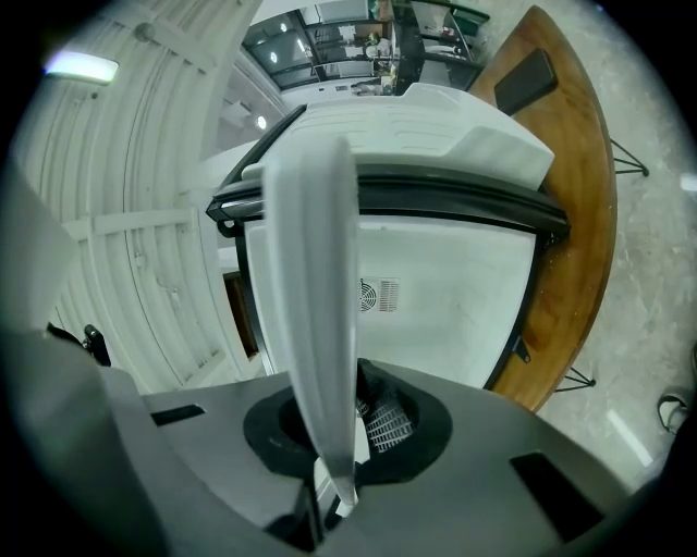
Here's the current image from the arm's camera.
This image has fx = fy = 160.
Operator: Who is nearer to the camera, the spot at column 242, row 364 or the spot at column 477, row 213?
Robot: spot at column 477, row 213
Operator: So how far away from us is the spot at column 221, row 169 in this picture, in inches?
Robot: 39.2
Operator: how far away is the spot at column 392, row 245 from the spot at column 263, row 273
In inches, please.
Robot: 11.6
